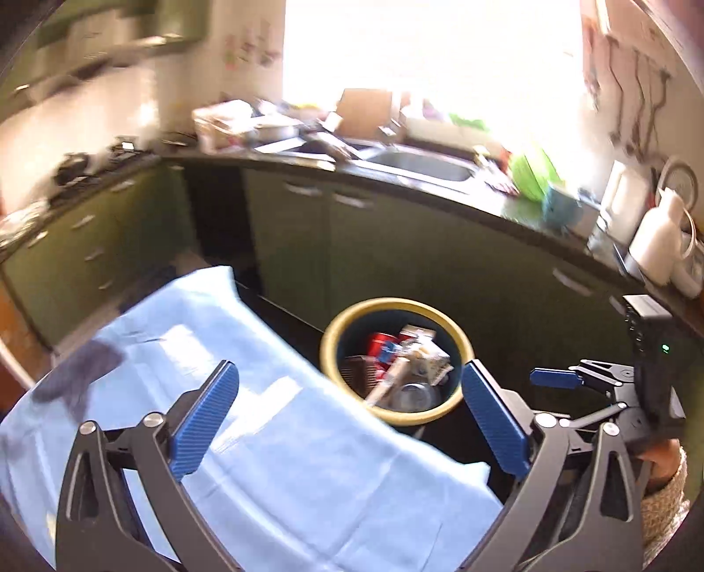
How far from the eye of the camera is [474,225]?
22.07 inches

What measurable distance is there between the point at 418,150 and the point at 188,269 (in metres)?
1.565

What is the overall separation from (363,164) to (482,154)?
46.2 cm

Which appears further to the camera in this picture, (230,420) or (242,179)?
(242,179)

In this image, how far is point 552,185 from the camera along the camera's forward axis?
459mm

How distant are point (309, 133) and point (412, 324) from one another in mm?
1088

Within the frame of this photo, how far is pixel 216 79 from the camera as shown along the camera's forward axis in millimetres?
1279

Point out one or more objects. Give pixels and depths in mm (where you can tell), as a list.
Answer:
- steel sink (422, 165): 950 mm
- clear plastic bottle (414, 394)

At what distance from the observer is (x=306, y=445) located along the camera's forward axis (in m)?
0.236

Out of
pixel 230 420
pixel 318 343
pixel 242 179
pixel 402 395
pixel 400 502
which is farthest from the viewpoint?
pixel 318 343

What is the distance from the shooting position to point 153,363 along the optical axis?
0.941ft

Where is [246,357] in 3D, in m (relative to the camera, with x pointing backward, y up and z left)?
(-0.315, -0.086, 0.129)

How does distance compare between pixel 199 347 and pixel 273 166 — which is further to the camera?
pixel 273 166

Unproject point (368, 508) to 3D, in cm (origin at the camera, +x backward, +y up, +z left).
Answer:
(-18.7, -20.2, -1.8)

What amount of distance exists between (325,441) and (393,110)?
1.079 m

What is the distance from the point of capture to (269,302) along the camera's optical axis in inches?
52.31

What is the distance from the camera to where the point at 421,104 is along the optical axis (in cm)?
94.3

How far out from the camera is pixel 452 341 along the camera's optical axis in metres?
0.427
